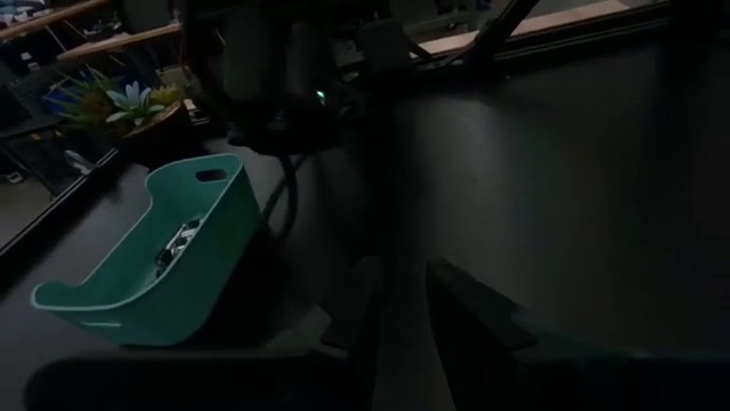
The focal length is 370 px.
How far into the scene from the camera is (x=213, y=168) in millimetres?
318

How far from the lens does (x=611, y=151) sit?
0.909ft

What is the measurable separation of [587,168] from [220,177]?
296 millimetres

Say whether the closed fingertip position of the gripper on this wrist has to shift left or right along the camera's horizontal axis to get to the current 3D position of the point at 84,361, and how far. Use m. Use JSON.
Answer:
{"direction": "left", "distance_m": 0.037}

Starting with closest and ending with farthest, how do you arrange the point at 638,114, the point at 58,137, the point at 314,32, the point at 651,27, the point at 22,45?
1. the point at 314,32
2. the point at 638,114
3. the point at 651,27
4. the point at 58,137
5. the point at 22,45

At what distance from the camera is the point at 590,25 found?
1.376 feet

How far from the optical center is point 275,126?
0.21 meters

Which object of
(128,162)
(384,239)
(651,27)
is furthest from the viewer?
(128,162)

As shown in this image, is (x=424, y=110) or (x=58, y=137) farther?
(x=58, y=137)

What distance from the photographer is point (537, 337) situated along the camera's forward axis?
0.199 feet

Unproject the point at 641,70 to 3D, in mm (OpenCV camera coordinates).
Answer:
(264, -133, 352)

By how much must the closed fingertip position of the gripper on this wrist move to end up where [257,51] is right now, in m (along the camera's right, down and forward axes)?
(-0.065, -0.097, 0.074)

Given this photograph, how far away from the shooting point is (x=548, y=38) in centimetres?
42.5

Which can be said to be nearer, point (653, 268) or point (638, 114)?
point (653, 268)

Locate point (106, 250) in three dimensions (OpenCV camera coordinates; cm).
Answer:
(-25.5, 4.1, 35.8)

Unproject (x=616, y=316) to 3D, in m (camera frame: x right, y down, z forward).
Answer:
(0.126, 0.054, 0.185)

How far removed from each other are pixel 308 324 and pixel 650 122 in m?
0.34

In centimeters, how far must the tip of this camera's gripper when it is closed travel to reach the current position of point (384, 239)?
16.1

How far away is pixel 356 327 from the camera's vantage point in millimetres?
64

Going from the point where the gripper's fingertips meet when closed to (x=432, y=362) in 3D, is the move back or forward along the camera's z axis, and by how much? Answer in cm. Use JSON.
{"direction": "forward", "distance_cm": 8.2}

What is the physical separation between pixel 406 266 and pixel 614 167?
0.17m

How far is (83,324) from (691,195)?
0.38m

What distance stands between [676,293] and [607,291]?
3.1 cm

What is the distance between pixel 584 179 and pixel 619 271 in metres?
0.08

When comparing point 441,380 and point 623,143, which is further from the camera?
point 623,143

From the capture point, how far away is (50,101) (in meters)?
2.49

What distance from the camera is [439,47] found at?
477 mm
